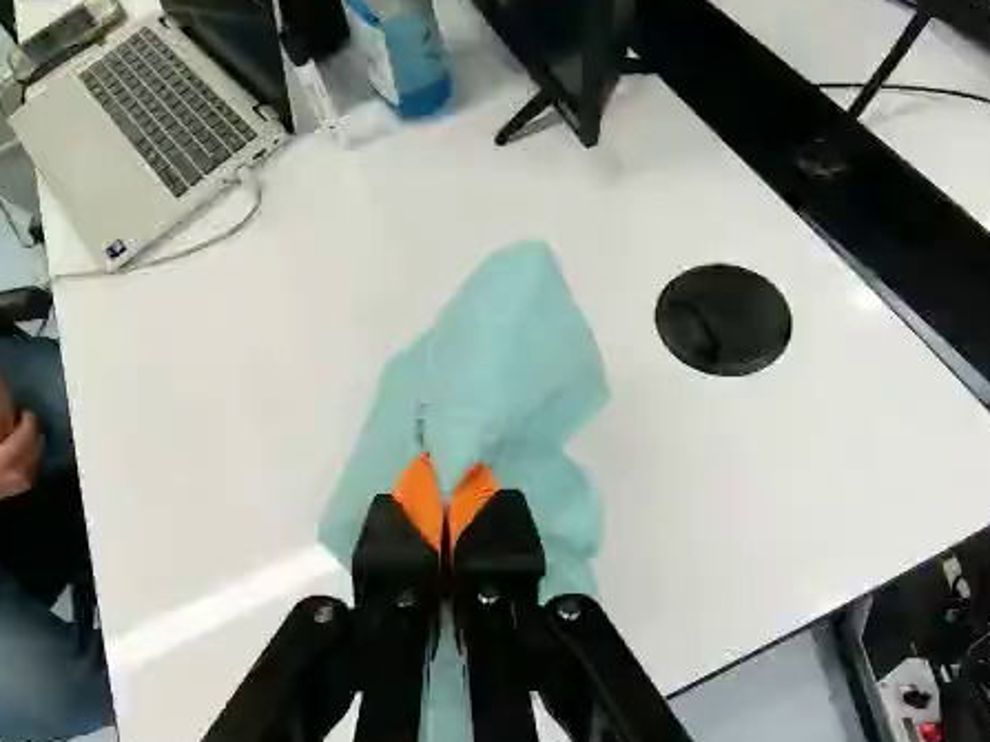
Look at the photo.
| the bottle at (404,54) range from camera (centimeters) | 44.8 |
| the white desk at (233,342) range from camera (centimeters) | 45.2 |
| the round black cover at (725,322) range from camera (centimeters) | 38.3 |
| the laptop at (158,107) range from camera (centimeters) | 56.5 |
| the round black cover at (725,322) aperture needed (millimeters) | 94 |
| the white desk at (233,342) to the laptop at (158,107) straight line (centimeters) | 31.3 |
